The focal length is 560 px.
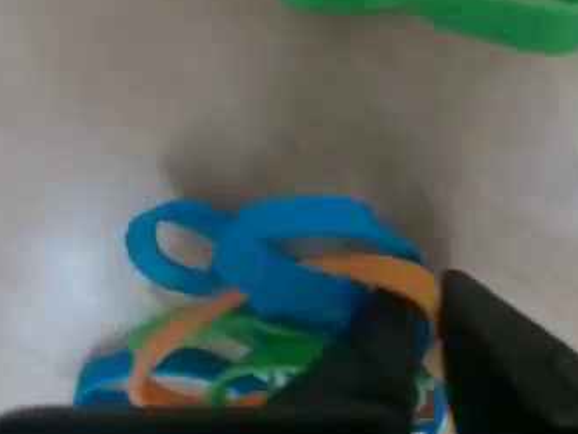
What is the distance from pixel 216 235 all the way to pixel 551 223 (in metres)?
0.059

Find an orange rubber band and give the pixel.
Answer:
[382, 276]

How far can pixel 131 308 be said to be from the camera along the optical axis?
11.5cm

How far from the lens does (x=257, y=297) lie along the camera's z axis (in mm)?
97

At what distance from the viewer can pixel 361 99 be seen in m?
0.083

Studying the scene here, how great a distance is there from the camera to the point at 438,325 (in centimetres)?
9.8

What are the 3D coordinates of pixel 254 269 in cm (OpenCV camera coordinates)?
(-0.5, 0.9, 9.4)

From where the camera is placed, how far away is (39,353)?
124 millimetres

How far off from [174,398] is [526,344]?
0.238 feet

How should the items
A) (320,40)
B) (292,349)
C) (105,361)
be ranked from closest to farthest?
1. (320,40)
2. (292,349)
3. (105,361)

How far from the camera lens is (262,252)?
0.093 meters

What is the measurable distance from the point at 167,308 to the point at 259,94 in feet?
0.165

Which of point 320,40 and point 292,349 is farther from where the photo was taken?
point 292,349

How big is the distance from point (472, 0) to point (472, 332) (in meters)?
0.045

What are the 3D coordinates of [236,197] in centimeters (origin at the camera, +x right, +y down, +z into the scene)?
(-0.8, -0.3, 9.6)

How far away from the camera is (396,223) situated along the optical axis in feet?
0.321

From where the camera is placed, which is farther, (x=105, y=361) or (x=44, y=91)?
(x=105, y=361)

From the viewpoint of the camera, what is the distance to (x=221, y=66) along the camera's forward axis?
8.1 centimetres
